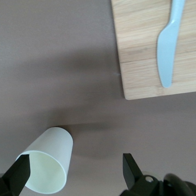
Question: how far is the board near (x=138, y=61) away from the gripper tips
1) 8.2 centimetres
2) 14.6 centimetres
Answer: 2)

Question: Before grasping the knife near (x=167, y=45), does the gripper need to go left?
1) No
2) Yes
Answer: 1)

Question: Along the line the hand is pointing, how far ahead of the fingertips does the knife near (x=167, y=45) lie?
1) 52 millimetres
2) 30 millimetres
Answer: 1)

